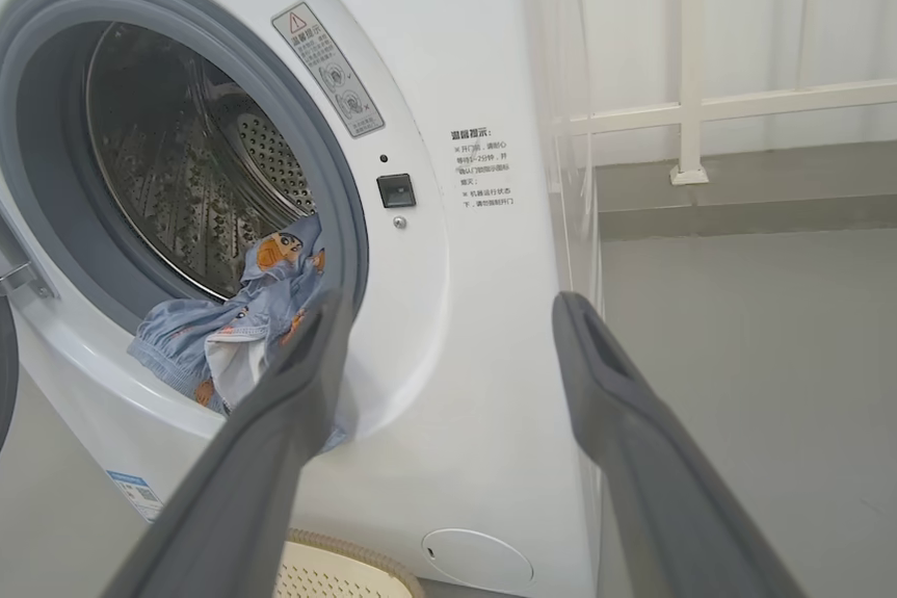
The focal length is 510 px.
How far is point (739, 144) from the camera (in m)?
1.127
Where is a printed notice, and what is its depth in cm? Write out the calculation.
Pixel: (481, 159)
Endpoints: (477, 127), (486, 208)
Size in pixels = √((486 − 477)² + (208 − 127)²) = 81 px
Physical size ≈ 4.6 cm
Depth = focal length × physical size / size in pixels = 510 × 4.6 / 81 = 29.0 cm
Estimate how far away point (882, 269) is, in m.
0.831
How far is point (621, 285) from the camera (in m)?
0.959
